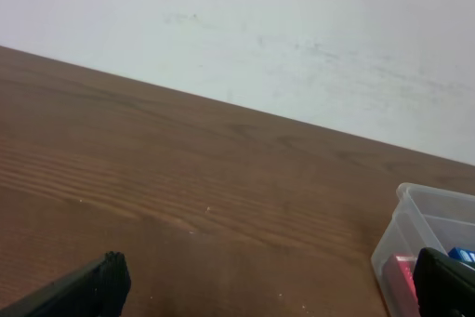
**Relative to the gripper, is the container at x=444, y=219 on the left? Reply YES or NO.**
NO.

**Forward gap along the gripper's pointing direction between gripper tips and the container?**
0.193 m.

